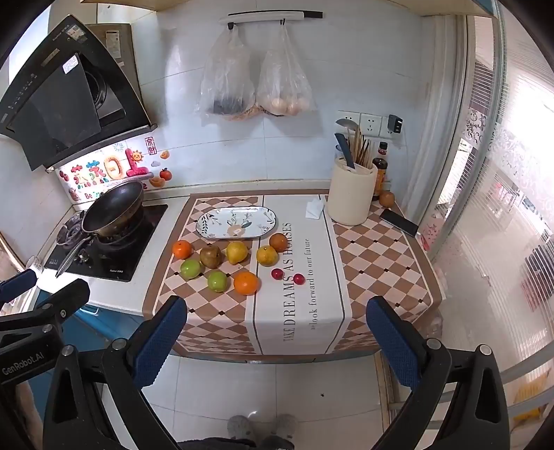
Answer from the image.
Prompt: How far is the surface at (201,170) from the surface at (240,392)?
Response: Roughly 114.6 centimetres.

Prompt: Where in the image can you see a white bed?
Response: I don't see a white bed.

Prompt: At which pixel can you see a cream utensil holder, and how far away, in cm?
Response: (352,193), 64.6 centimetres

